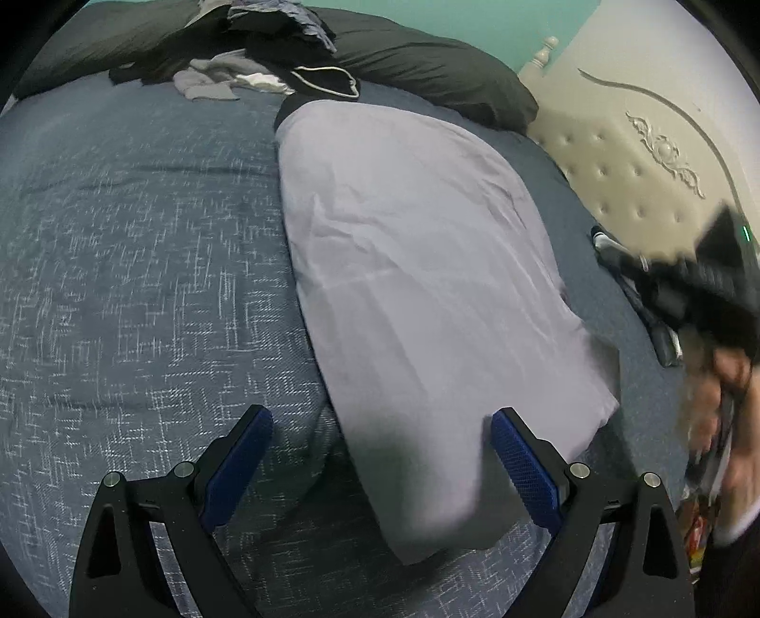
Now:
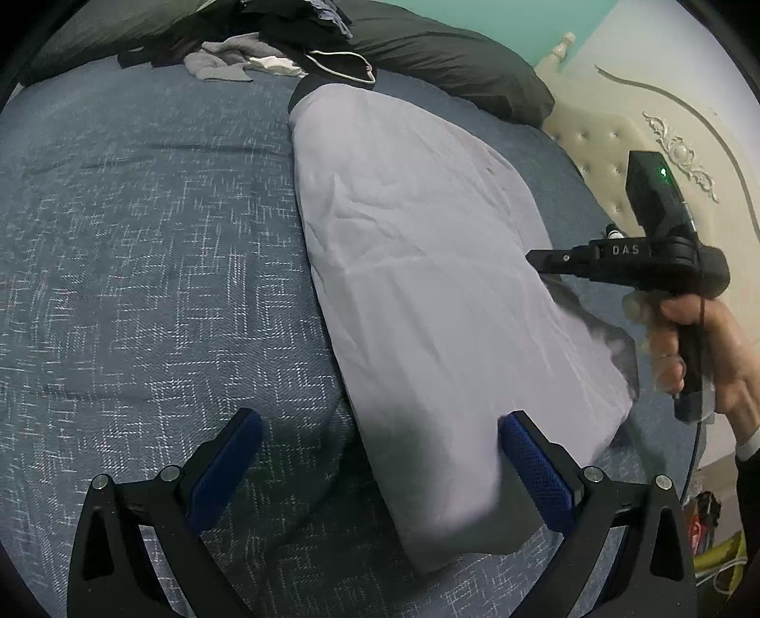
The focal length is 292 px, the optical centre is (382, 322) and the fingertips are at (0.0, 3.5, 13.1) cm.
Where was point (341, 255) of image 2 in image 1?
[320, 272]
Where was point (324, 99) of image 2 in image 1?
[308, 118]
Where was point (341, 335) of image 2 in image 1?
[323, 345]
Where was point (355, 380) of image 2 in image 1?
[337, 386]
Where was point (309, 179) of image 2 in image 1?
[292, 200]
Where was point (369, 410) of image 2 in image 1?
[352, 413]
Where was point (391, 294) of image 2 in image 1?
[365, 306]
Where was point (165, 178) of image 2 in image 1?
[158, 200]
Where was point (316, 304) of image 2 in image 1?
[300, 317]
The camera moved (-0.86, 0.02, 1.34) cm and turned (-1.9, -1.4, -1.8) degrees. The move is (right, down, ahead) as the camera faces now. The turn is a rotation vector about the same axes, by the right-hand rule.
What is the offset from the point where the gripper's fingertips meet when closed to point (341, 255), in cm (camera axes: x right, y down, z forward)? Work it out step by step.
Same point in image 1: (320, 272)
Lens distortion: too large to triangulate
Estimated depth ≈ 14.2 cm
Right of the camera = (x − centre x) × depth ÷ focal length = (341 − 382) × 14.2 ÷ 292 = -2.0 cm
Down from the camera = (y − centre y) × depth ÷ focal length = (255 − 322) × 14.2 ÷ 292 = -3.3 cm
Offset = (right, down, depth) − fingertips = (-2.0, -3.3, 14.2) − (0.0, 3.5, 13.1) = (-2.0, -6.8, 1.1) cm
If I closed now, would that point be between the fingertips? no
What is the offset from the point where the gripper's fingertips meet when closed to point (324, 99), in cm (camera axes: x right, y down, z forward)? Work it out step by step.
Same point in image 1: (308, 118)
Lens distortion: too large to triangulate
Estimated depth ≈ 18.9 cm
Right of the camera ≈ -4.9 cm
Down from the camera ≈ -18.7 cm
Offset = (right, down, depth) − fingertips = (-4.9, -18.7, 18.9) − (0.0, 3.5, 13.1) = (-4.9, -22.2, 5.8) cm
If I closed now, would that point be between the fingertips? no
